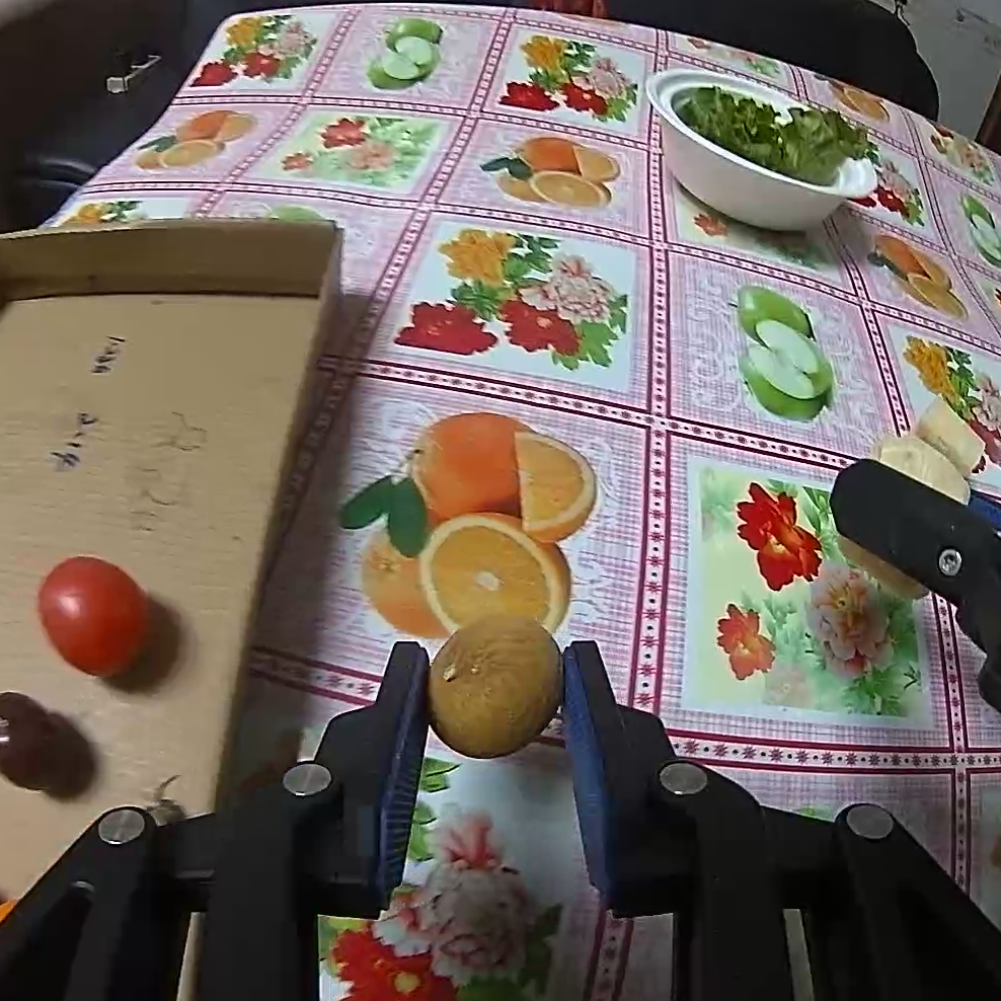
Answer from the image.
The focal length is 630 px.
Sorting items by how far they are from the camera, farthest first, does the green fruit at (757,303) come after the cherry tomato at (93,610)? no
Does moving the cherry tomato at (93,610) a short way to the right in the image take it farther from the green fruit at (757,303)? no
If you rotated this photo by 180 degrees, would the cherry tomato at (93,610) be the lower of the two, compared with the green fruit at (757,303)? no
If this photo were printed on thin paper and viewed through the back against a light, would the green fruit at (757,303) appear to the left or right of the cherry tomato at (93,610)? left
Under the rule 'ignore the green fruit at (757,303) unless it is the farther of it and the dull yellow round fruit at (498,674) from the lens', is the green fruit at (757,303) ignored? no
